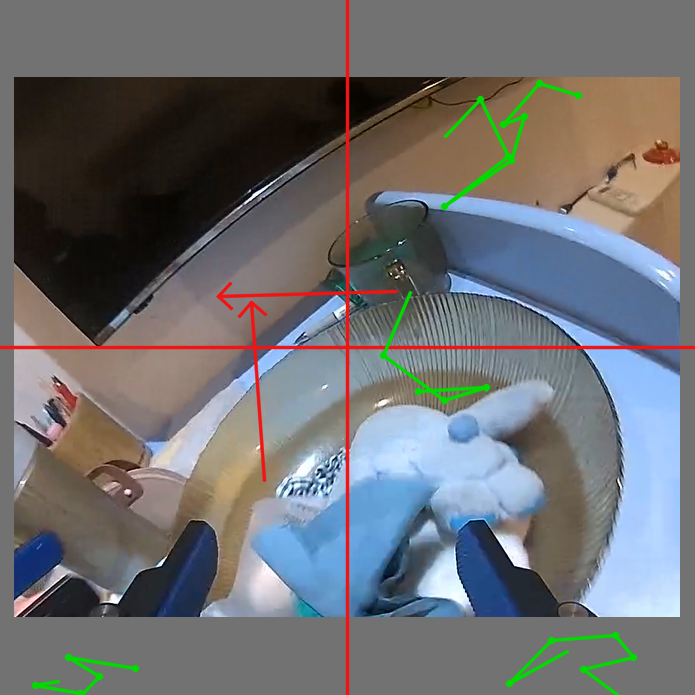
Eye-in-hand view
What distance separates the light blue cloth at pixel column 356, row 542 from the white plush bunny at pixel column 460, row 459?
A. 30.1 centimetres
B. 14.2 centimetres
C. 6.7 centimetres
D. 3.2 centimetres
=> C. 6.7 centimetres
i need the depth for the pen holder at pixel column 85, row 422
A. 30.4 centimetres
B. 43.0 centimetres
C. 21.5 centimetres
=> B. 43.0 centimetres
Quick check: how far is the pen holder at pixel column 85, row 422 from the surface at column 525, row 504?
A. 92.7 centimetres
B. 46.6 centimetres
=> B. 46.6 centimetres
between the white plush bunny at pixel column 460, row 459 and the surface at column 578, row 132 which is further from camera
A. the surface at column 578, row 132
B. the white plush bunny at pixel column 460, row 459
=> A. the surface at column 578, row 132
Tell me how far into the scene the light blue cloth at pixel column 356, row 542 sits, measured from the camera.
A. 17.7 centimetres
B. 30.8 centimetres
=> A. 17.7 centimetres
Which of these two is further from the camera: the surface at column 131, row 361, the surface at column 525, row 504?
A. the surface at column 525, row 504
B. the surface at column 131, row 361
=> B. the surface at column 131, row 361
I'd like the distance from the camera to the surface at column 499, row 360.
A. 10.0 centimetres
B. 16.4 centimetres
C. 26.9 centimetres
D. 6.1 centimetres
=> C. 26.9 centimetres
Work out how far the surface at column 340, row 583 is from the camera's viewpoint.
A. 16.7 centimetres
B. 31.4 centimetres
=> A. 16.7 centimetres
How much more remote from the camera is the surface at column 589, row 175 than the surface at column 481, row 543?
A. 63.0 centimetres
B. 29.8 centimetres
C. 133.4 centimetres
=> A. 63.0 centimetres
